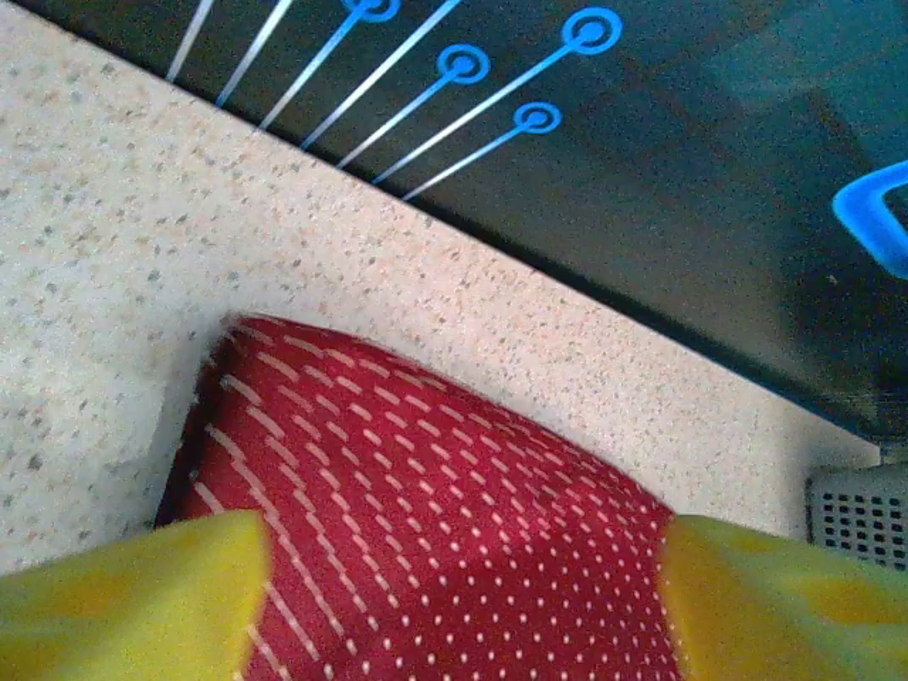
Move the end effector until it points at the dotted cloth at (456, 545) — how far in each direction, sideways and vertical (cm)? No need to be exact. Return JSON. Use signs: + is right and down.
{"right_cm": 0, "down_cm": 11}
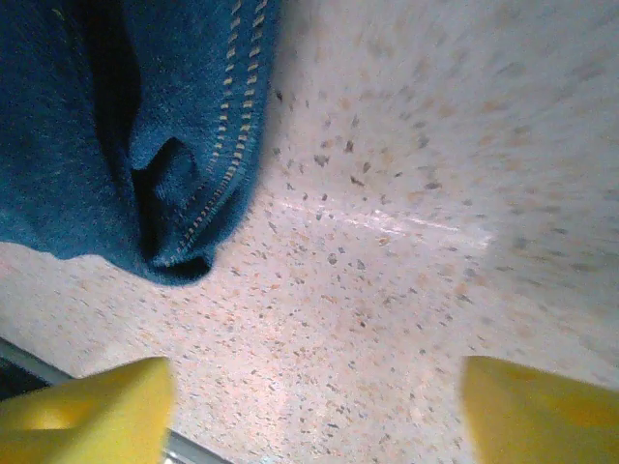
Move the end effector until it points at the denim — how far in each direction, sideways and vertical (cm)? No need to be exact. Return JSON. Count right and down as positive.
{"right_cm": -5, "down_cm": -6}
